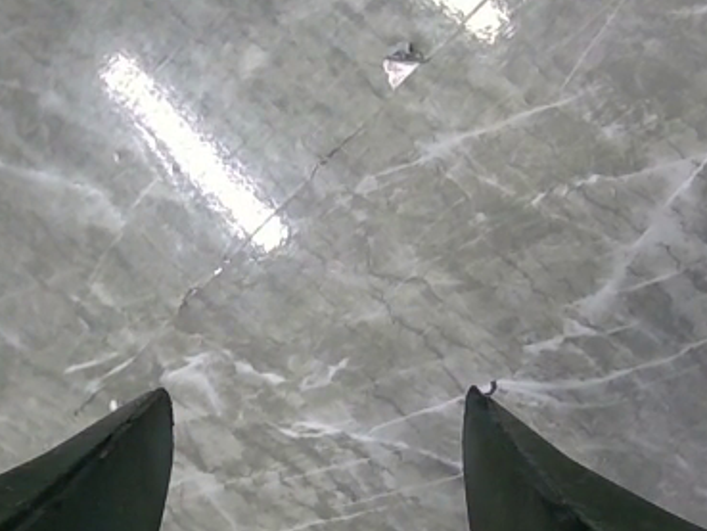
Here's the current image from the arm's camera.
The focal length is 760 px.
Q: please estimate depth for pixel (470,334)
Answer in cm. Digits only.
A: 24.4
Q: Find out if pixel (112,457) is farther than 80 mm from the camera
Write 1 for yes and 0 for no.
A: 1
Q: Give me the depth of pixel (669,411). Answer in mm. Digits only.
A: 233
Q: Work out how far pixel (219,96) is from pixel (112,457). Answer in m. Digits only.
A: 0.163
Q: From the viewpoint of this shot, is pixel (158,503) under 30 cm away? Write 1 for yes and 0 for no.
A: 1
